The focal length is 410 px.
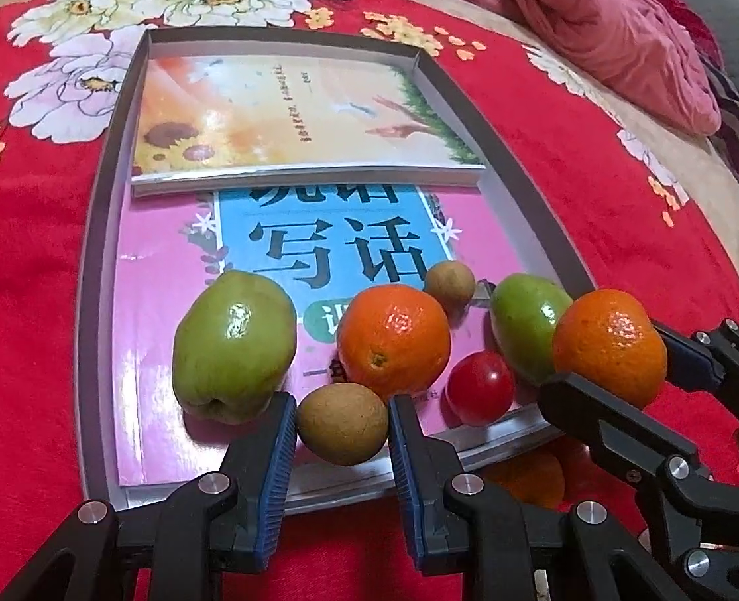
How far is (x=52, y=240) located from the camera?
14.6 centimetres

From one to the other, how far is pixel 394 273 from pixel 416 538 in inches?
5.37

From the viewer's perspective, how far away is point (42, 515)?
9.4 centimetres

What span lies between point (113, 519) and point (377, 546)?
0.330ft

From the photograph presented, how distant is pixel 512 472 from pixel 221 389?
0.11 meters

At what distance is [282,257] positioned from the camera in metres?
0.18

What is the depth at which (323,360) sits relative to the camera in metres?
0.16

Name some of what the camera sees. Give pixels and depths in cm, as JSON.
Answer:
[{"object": "large green fruit", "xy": [234, 354], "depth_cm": 11.4}, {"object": "small brown fruit", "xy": [343, 424], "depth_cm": 10.8}, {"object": "tray", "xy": [91, 311], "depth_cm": 11.8}, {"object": "red tomato-like fruit", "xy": [480, 387], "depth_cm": 14.7}, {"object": "pink book", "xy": [154, 377], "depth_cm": 13.4}]

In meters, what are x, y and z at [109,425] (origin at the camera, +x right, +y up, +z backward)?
(-0.088, -0.043, -0.114)

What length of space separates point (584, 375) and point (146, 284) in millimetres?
165

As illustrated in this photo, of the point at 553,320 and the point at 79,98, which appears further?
the point at 79,98

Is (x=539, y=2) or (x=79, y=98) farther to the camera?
(x=539, y=2)

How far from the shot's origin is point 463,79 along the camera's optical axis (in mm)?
327

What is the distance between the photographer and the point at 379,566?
0.13m

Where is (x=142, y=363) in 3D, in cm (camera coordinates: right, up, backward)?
(-8.4, -2.4, -13.5)

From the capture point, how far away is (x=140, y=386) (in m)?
0.13

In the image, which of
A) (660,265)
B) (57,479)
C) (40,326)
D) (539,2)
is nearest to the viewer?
(57,479)

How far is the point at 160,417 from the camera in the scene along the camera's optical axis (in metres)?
0.13
